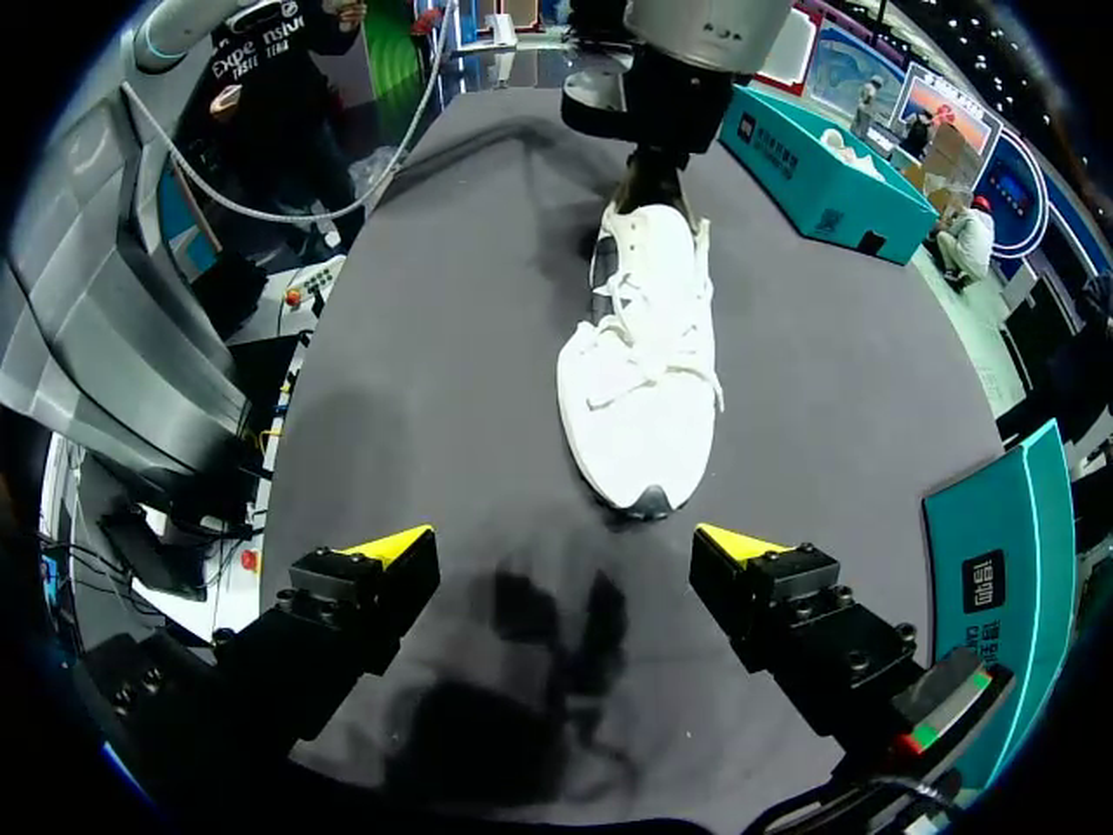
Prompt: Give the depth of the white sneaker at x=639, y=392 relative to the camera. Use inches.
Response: The z-distance from the camera to the white sneaker at x=639, y=392 is 8.8 inches.

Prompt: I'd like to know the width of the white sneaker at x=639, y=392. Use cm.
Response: Side to side, the width of the white sneaker at x=639, y=392 is about 10.9 centimeters.

